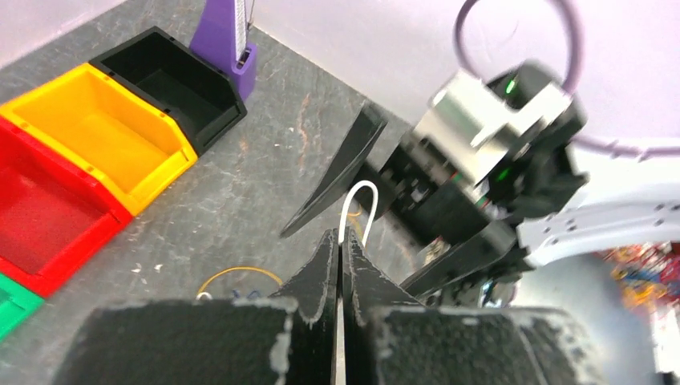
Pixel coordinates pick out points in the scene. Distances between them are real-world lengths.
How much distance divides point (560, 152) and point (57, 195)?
57.5 cm

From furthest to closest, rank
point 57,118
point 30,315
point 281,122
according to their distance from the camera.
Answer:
point 281,122 > point 57,118 > point 30,315

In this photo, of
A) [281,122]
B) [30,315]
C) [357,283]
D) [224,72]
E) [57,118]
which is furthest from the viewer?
[281,122]

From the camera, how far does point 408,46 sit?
67.9 cm

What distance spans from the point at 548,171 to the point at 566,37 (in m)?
0.404

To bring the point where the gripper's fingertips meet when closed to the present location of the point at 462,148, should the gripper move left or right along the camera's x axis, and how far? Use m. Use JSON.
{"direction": "right", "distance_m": 0.079}

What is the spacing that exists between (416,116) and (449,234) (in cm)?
57.7

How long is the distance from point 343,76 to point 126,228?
1.770 ft

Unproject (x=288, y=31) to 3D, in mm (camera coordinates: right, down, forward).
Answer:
(-126, -354, 757)

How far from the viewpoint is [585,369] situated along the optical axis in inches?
1.18

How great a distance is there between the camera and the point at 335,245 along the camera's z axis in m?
0.125

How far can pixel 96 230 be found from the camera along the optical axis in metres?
0.400

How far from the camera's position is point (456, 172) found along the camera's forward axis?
0.790 feet

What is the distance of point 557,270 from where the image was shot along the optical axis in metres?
0.707

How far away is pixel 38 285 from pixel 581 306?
2.858ft

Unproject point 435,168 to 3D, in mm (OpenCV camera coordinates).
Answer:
(66, -17, 251)

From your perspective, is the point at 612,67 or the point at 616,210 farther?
the point at 612,67

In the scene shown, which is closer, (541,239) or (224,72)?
(541,239)

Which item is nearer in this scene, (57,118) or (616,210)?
(616,210)

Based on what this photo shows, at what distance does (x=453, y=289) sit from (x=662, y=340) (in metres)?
0.541

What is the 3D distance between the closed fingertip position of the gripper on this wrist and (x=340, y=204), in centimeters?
44.5

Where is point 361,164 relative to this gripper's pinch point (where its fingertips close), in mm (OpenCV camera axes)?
(14, -42, 118)

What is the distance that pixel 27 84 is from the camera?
19.49 inches

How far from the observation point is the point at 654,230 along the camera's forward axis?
15.15 inches

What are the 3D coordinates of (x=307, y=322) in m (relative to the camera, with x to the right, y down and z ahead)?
(-0.005, 0.016, 0.041)

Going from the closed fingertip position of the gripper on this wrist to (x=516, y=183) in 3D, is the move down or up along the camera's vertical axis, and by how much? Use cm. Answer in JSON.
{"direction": "up", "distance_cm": 2.8}

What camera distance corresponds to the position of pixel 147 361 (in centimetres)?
3.0
